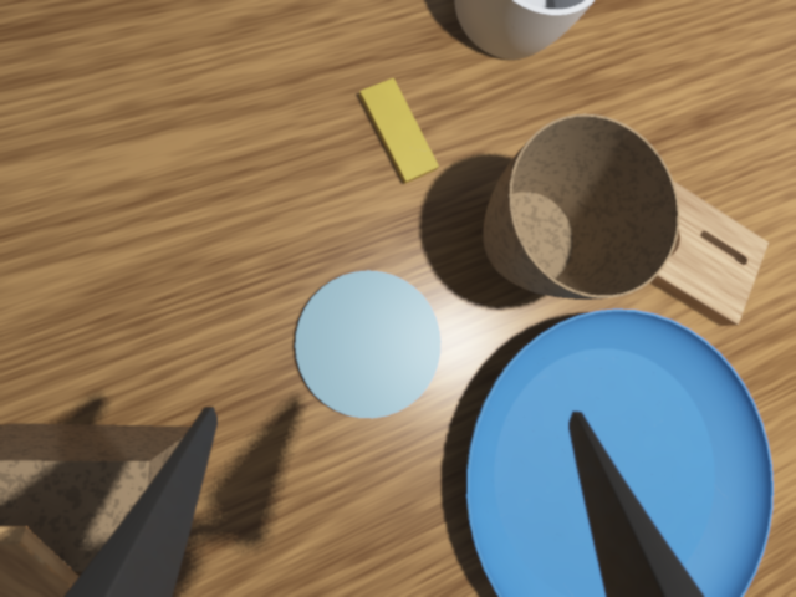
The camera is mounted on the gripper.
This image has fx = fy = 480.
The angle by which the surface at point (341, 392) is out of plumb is 90 deg.
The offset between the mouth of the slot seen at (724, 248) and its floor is 0.9 cm.
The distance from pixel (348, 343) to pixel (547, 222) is 16.0 cm.
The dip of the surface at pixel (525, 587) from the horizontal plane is 29 deg.
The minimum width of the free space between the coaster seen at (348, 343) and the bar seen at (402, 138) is 6.1 cm.
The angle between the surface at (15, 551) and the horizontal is 54 deg.
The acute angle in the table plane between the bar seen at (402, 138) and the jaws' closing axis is 62 deg.
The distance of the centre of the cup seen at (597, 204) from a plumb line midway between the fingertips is 15.8 cm.
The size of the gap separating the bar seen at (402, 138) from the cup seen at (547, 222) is 4.1 cm.
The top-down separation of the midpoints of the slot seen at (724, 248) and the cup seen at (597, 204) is 14.4 cm.
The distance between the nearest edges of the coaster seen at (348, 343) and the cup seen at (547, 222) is 4.8 cm.
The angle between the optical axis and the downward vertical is 13 deg.
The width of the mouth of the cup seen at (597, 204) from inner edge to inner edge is 9.7 cm.
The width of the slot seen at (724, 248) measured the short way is 0.7 cm.
